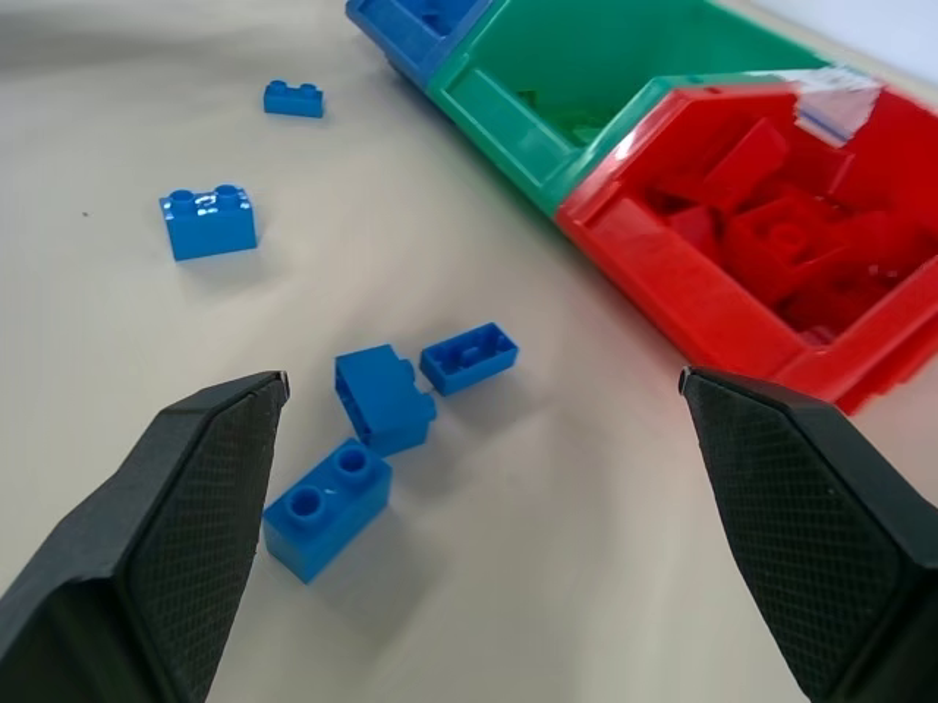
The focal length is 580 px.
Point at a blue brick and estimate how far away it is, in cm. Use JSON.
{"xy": [311, 523], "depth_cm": 13.8}
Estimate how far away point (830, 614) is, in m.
0.065
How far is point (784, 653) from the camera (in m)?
0.072
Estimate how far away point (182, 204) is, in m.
0.215
